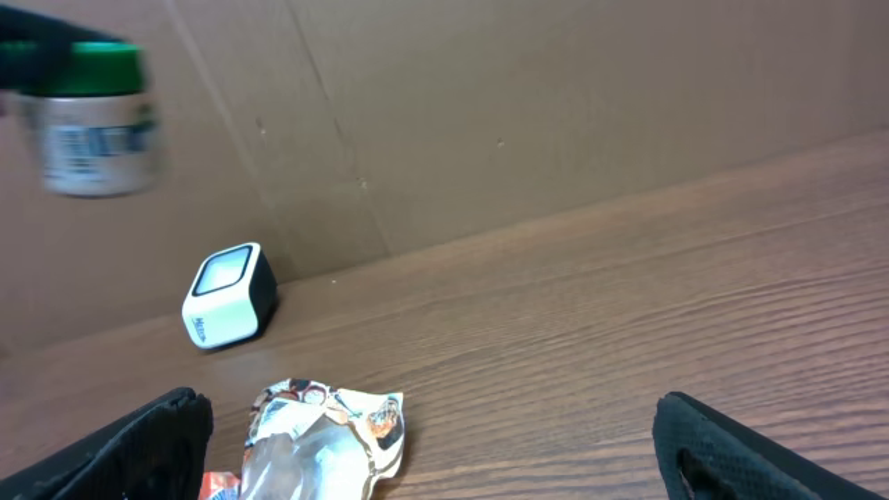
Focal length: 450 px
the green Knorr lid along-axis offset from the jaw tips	186mm.
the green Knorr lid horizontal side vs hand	Left.
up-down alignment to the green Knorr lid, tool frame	57mm up.
